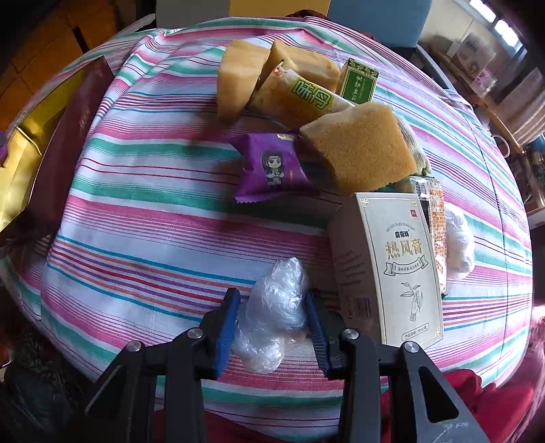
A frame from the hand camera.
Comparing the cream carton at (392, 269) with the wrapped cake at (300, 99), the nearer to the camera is the cream carton.
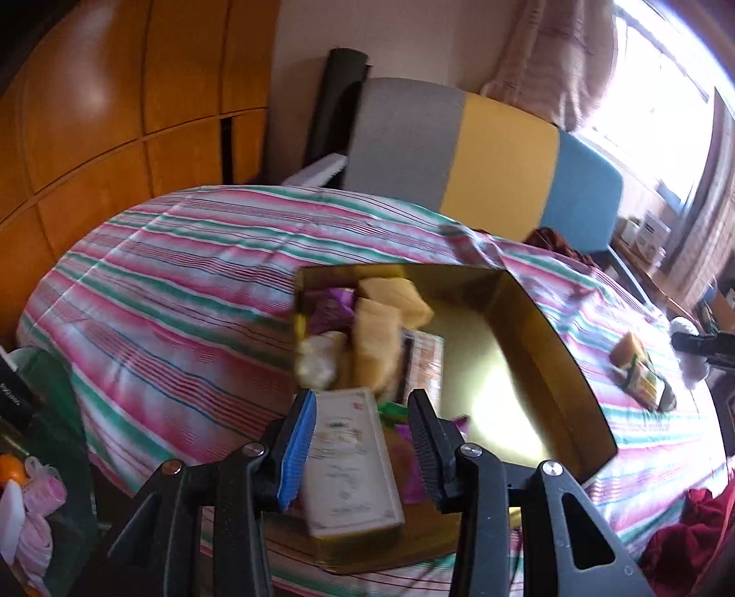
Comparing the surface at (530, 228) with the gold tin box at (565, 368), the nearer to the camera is the gold tin box at (565, 368).
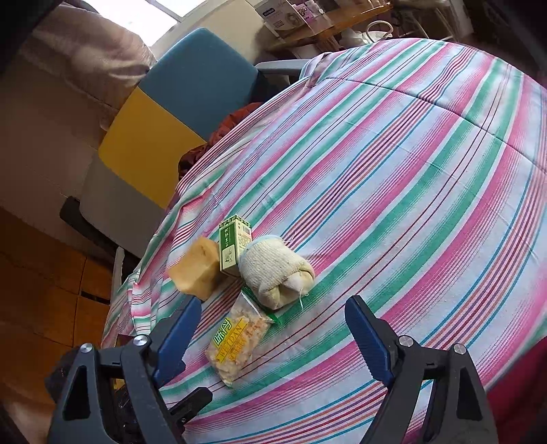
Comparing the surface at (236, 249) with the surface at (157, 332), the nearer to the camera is the surface at (157, 332).
